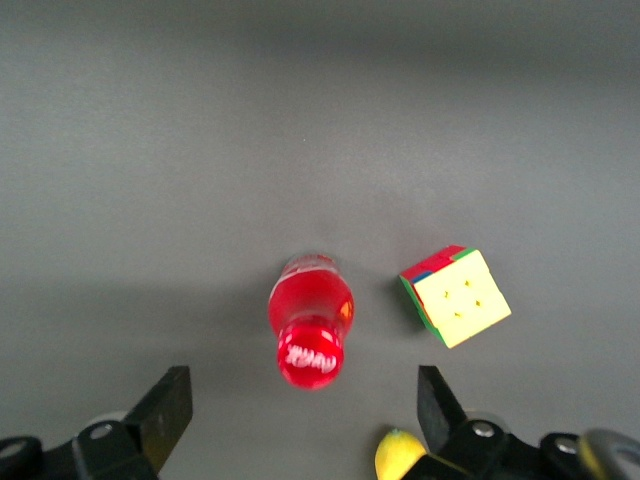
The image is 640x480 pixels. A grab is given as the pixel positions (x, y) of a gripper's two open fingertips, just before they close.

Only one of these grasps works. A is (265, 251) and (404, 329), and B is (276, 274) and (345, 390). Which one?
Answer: B

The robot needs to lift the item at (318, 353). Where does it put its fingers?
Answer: [[256, 322], [360, 318]]

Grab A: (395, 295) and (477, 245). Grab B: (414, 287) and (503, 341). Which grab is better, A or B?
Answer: A

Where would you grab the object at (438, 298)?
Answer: [[404, 315], [495, 276]]

